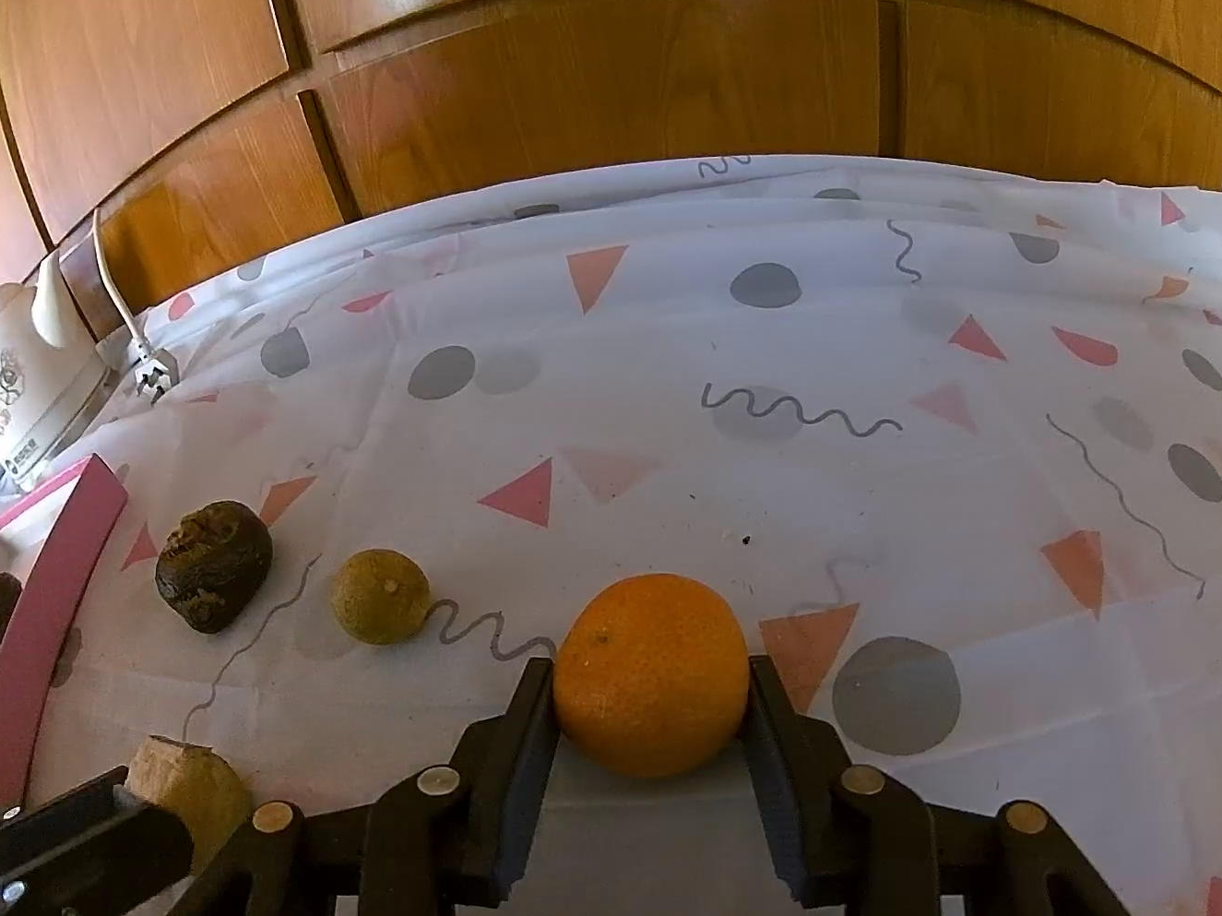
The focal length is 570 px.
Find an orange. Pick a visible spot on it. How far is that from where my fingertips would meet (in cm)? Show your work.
Where the fingertips would meet: at (652, 677), depth: about 12.9 cm
Orange: at (651, 678), depth: about 9.5 cm
Ahead = object depth - fingertip depth = 9.5 - 12.9 = -3.4 cm
Right of the fingertips: about 0.0 cm
Down from the fingertips: about -0.9 cm
Total distance = sqrt(ahead^2 + right^2 + down^2) = sqrt((-3.4)^2 + 0.0^2 + (-0.9)^2) = 3.5 cm
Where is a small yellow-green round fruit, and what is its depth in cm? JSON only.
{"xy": [380, 591], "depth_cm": 12.9}
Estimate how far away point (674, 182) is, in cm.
30.8
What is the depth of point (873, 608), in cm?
12.9
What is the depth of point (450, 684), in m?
0.130
